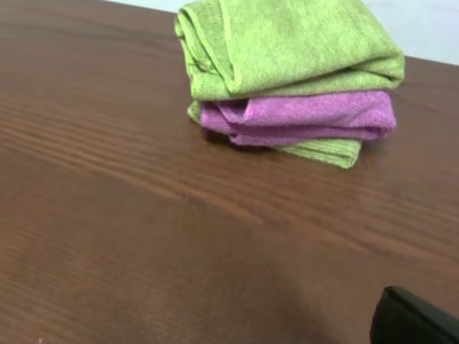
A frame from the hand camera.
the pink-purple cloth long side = 14.6 cm
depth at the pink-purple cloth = 32.3 cm
